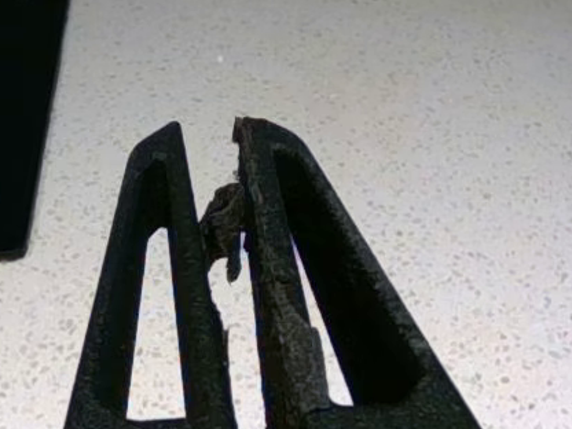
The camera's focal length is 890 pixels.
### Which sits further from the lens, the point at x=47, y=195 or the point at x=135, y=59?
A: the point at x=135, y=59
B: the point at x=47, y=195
A

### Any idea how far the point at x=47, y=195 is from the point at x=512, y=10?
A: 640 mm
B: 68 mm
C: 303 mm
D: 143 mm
C

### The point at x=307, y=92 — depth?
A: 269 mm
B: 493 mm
B

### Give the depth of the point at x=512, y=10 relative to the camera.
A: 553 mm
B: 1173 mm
A

